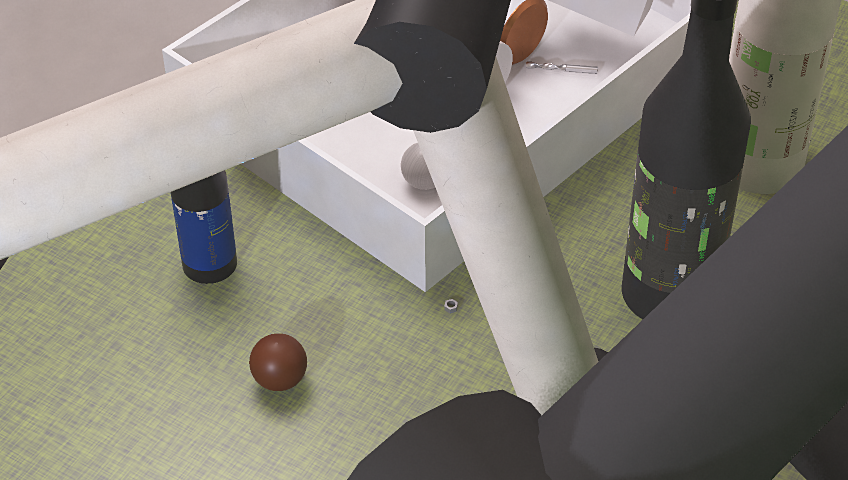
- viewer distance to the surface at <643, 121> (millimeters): 1200
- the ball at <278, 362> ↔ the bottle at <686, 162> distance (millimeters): 326
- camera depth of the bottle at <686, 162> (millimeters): 1184
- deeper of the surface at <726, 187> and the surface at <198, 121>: surface at <726, 187>
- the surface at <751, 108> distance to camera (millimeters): 1349
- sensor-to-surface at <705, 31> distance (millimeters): 1128
